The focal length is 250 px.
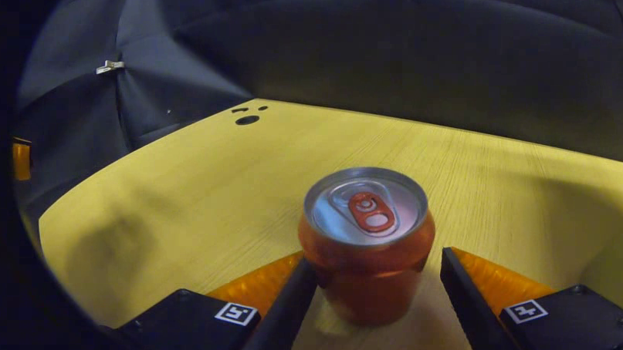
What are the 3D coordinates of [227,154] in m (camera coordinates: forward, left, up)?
(0.404, 0.146, 0.035)

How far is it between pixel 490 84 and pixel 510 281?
33.4 cm

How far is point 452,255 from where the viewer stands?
11.7 centimetres

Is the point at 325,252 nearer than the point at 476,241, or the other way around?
the point at 325,252

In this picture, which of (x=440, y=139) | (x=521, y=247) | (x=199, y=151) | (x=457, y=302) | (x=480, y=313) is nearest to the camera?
(x=480, y=313)

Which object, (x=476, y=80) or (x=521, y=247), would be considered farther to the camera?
(x=476, y=80)

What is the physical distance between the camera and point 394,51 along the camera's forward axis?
321mm

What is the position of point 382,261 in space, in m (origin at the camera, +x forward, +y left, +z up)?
(0.084, -0.024, -0.037)

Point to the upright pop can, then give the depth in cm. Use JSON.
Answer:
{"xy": [367, 245], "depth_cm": 8.4}

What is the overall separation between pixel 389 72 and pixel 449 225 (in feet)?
0.976

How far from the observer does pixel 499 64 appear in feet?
0.766

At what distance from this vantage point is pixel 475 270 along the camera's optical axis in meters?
0.096

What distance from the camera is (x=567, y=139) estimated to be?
0.239 m

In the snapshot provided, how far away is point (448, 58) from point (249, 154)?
1.156 feet

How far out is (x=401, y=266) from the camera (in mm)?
85

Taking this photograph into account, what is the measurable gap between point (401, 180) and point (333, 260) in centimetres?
4.8

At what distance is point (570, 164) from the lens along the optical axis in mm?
225

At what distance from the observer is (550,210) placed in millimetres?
178
